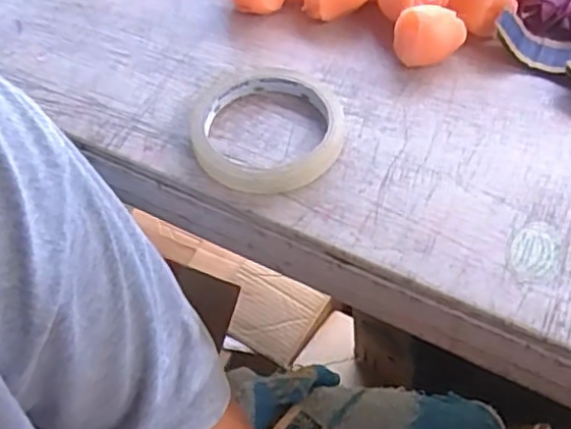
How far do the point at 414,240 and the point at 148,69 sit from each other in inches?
8.51

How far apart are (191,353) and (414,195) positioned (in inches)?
6.04

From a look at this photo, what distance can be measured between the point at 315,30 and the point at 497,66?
128mm

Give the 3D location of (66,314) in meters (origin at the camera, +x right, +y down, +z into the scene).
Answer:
(-0.089, 0.040, 0.264)

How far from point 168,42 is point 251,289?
520 millimetres

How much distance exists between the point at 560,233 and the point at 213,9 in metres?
0.29

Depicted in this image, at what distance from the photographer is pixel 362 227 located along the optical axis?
355 millimetres

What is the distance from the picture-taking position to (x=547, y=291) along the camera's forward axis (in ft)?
1.08

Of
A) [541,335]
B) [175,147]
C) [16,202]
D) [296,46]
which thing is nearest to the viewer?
[16,202]

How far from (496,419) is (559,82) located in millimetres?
260

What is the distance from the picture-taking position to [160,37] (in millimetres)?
455

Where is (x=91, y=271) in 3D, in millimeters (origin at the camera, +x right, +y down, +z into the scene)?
(-83, 24, 278)

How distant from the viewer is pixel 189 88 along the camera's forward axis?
42.5 cm

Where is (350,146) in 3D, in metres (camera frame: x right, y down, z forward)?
(0.039, -0.041, 0.388)

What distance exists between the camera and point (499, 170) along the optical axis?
375 millimetres

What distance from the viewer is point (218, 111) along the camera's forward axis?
1.341 ft

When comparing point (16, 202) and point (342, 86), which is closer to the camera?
point (16, 202)

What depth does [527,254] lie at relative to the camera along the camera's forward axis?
34.1 centimetres

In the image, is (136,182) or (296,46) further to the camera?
(296,46)

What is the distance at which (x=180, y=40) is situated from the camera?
0.45 metres

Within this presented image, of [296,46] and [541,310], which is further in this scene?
[296,46]

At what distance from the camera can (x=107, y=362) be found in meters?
0.31

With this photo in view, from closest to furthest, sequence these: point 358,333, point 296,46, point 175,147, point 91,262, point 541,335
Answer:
point 91,262
point 541,335
point 175,147
point 296,46
point 358,333
